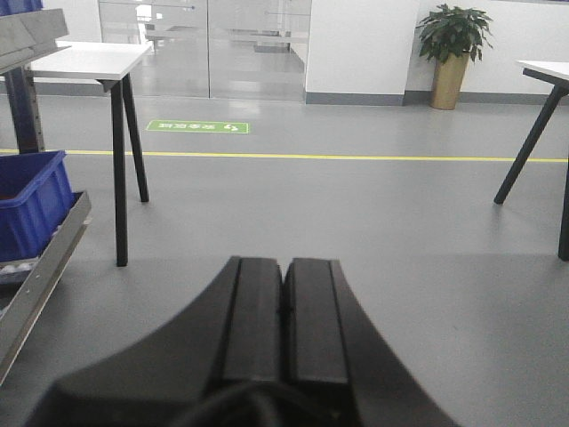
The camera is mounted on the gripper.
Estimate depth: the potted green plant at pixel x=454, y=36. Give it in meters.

4.005

